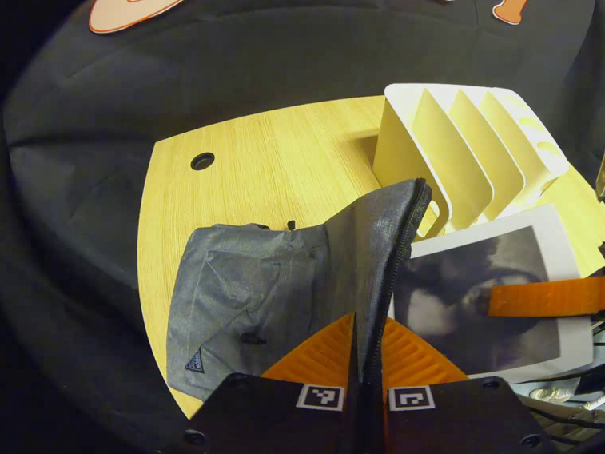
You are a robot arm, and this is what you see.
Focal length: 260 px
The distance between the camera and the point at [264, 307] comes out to 0.32 metres.
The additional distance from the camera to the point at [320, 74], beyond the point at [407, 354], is 0.44 metres.
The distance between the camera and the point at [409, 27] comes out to 0.39 metres.
